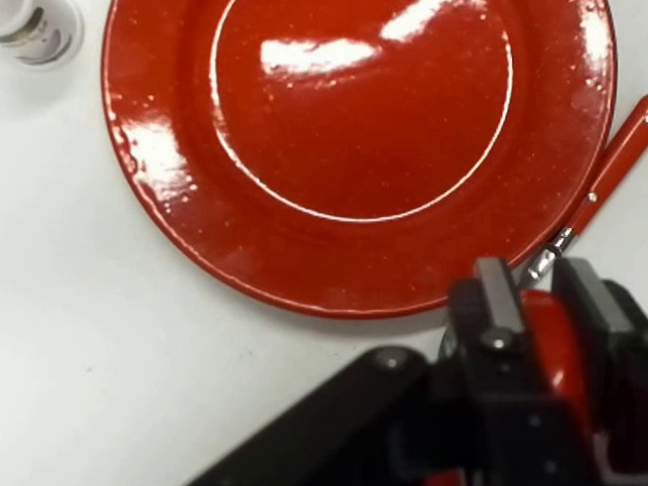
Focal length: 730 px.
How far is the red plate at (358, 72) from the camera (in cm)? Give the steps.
Real span ≈ 25.7 cm
Edges: (104, 94), (613, 94)
Apparent span = 613 − 104 = 509 px
Distance = focal length × real span ÷ apparent span = 730 × 25.7 ÷ 509 = 36.9 cm
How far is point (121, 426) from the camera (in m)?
0.368
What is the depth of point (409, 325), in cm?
37.2
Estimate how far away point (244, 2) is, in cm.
38.9
